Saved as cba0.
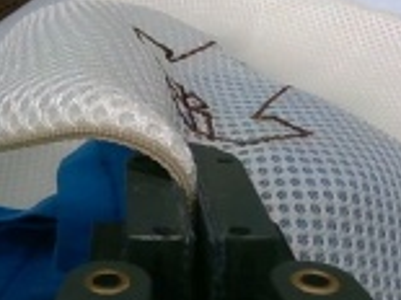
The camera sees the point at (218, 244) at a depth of 7.9 centimetres.
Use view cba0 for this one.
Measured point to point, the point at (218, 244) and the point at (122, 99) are 3.8 centimetres apart.
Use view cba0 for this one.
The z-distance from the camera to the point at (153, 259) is 7.9 centimetres.
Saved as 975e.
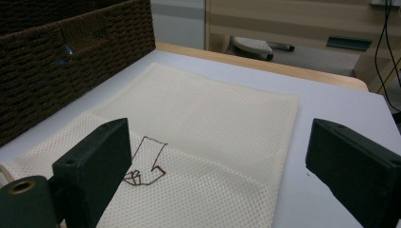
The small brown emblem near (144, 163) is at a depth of 23.6 centimetres.
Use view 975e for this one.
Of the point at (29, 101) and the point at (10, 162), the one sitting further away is the point at (29, 101).
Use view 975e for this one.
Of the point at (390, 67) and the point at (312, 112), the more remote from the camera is the point at (390, 67).
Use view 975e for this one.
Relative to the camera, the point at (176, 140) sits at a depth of 26.7 centimetres.
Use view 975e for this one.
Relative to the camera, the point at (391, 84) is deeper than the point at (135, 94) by 87.7 centimetres.
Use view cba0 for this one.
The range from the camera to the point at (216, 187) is 9.4 centimetres.
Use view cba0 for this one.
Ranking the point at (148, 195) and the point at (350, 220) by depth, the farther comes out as the point at (350, 220).
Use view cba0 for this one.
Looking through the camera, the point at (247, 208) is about 8.8 centimetres away.
